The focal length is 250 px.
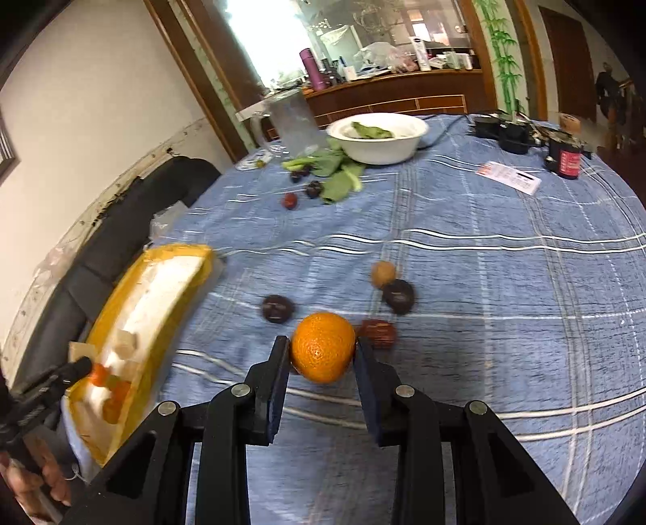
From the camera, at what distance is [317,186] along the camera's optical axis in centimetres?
33.2

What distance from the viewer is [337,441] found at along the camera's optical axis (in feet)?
0.429

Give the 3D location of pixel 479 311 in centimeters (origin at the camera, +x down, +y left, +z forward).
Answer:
(2.3, -11.6, 15.1)

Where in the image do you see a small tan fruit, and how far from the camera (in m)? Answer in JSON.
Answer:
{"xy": [382, 274], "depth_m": 0.187}

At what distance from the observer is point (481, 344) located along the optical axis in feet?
0.446

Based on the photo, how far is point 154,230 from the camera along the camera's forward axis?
72.6 cm

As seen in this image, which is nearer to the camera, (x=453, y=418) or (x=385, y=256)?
(x=453, y=418)

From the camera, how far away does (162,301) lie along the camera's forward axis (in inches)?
12.07

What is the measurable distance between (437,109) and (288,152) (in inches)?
29.41

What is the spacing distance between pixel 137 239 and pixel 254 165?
2.631 ft

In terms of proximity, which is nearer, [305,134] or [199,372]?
[199,372]

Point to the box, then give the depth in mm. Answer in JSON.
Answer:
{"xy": [121, 299], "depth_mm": 305}

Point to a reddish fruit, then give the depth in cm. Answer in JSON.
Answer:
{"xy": [380, 333], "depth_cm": 15.7}

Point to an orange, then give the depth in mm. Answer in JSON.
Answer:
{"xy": [323, 347], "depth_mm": 102}

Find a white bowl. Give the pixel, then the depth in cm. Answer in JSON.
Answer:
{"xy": [380, 156], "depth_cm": 30.7}

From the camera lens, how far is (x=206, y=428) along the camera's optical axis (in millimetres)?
55

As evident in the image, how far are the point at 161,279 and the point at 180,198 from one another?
3.259 ft

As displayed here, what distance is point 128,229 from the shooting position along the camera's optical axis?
90.5 cm

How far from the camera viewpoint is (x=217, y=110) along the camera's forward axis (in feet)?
3.903

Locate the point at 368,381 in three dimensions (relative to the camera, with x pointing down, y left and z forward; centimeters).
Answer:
(3.7, -1.8, 8.3)

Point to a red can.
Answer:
[565,158]

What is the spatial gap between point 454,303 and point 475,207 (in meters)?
0.126

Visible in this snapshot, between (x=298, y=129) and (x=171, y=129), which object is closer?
(x=298, y=129)
